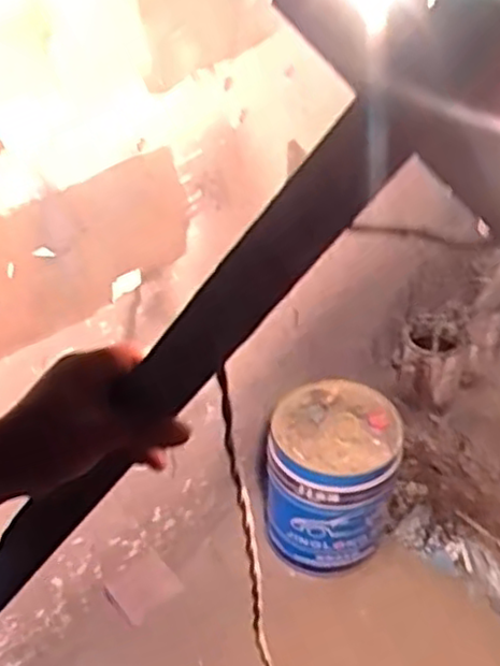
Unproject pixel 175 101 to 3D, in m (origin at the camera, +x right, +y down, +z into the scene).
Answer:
(-0.102, -0.314, 1.075)

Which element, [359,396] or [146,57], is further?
[359,396]

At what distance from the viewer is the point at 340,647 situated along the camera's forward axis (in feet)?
4.701

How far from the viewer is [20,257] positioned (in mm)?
976

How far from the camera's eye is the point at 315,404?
4.930 ft

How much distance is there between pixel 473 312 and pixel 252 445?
762 millimetres

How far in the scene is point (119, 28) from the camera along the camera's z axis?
927 millimetres

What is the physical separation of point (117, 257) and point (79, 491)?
64.7 cm

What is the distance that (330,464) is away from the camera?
4.627ft

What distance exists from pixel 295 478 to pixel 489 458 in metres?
0.746

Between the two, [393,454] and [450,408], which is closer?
[393,454]

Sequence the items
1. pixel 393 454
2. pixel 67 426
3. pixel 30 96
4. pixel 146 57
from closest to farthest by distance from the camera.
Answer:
pixel 67 426
pixel 30 96
pixel 146 57
pixel 393 454

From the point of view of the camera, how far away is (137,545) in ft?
4.967

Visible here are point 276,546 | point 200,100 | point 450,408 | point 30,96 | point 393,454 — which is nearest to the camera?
point 30,96

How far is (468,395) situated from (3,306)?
1.434 m

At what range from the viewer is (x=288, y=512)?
4.894 feet

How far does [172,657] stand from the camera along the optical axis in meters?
1.423

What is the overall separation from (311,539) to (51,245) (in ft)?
2.710

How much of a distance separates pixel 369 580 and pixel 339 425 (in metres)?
0.387

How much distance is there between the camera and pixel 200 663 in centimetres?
141.4

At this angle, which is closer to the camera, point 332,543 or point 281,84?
point 281,84

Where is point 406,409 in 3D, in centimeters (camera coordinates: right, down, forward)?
(41.4, 20.5, 194.9)

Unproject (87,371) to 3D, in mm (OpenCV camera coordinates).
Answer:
(-102, 25, 468)
